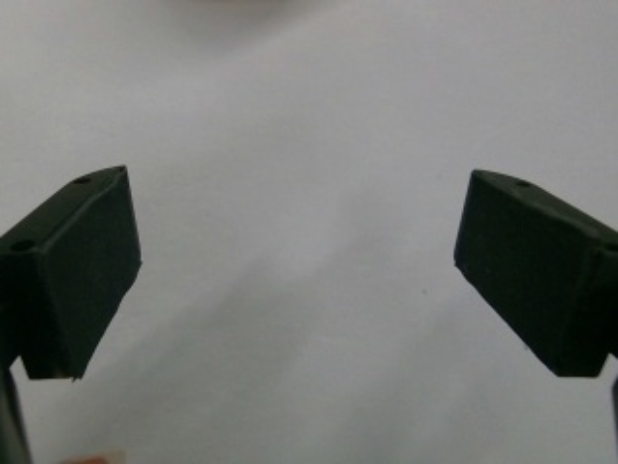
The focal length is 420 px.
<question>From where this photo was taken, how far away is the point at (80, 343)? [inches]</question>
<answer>2.9</answer>
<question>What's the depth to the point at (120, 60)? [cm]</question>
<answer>17.7</answer>
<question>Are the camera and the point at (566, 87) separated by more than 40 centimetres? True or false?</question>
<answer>false</answer>
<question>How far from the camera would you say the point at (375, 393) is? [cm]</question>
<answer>12.4</answer>
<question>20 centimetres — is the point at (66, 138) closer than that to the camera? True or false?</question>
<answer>true</answer>
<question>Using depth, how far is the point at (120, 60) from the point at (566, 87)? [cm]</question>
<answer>20.1</answer>
